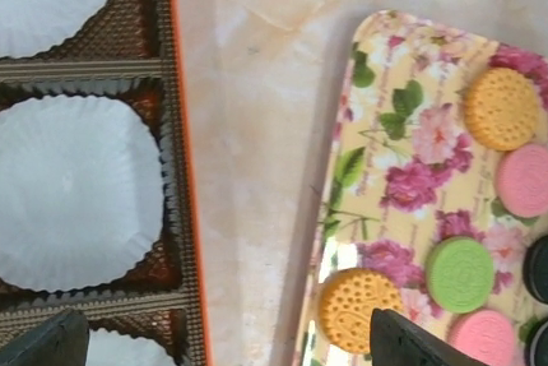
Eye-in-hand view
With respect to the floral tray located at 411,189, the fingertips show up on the left side of the frame.
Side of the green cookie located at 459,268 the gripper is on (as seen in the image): left
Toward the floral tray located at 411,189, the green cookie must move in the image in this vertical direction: up.
